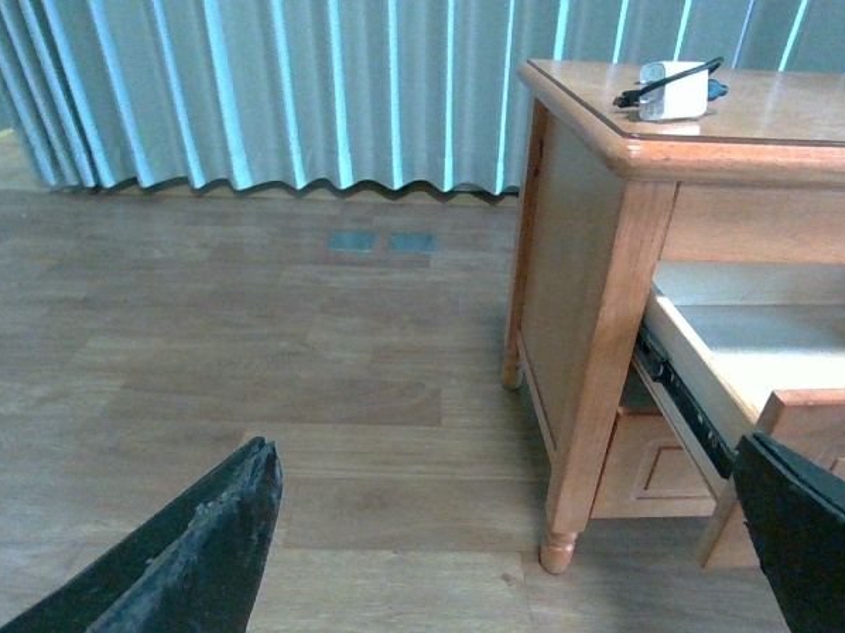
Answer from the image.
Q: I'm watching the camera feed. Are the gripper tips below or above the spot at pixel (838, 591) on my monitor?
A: Above
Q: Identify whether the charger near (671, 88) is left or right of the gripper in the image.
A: Right
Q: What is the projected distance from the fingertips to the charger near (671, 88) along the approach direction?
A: Around 34.7cm
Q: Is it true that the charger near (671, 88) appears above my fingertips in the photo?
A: Yes
